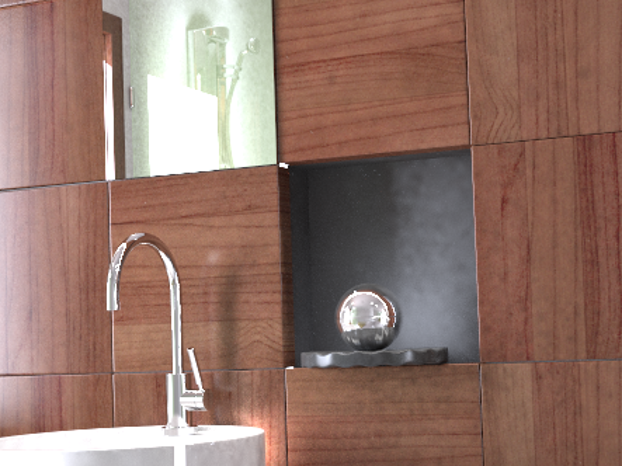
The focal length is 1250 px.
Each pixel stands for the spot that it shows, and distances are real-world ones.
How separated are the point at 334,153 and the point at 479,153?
9.2 inches

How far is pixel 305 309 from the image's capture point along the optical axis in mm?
2017

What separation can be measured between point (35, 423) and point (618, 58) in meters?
1.13

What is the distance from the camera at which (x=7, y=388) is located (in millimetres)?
2152

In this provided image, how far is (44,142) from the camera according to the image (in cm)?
215

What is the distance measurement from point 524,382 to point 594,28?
0.51 m

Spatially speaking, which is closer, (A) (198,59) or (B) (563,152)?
(B) (563,152)

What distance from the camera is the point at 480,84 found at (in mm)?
1817

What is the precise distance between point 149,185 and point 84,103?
19cm

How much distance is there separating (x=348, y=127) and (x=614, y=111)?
41cm

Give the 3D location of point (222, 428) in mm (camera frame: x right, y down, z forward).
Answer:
(-136, 304, 1937)

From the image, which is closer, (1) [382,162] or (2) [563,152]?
(2) [563,152]

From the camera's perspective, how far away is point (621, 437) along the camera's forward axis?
5.56ft

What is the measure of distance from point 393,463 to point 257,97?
607 millimetres

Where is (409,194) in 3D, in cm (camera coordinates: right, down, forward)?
(16, -6, 198)

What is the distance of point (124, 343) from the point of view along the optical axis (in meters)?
2.06

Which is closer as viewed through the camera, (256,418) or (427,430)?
(427,430)

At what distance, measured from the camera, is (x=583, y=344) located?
173 centimetres

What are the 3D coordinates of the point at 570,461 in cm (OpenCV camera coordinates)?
(36, 32, 172)

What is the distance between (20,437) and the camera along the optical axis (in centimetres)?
190

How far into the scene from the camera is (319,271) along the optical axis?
2.04 metres
